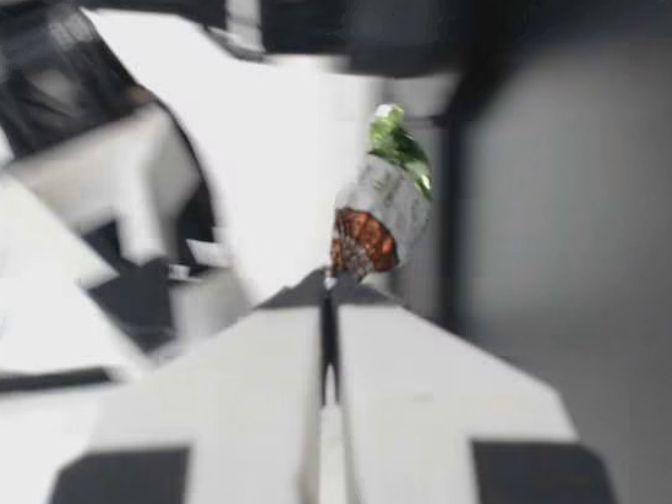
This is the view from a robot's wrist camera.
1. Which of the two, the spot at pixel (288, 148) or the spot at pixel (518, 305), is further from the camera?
Looks like the spot at pixel (288, 148).
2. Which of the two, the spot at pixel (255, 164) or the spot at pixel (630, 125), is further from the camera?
Looks like the spot at pixel (255, 164).
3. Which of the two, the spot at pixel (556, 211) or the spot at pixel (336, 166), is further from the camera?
Looks like the spot at pixel (336, 166).
